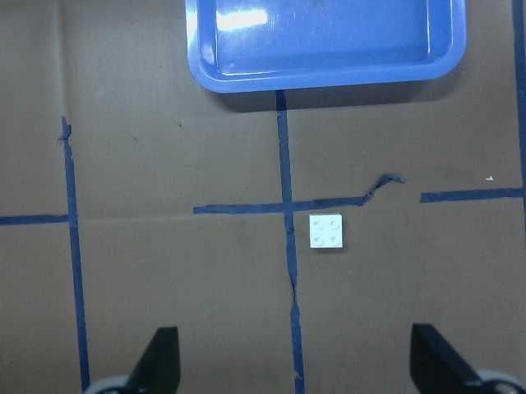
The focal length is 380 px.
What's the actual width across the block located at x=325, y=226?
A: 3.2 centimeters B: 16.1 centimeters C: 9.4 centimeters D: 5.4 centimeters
A

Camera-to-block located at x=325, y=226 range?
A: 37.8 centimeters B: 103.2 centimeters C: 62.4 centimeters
A

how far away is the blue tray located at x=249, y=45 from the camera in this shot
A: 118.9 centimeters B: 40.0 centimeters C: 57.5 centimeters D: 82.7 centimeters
B

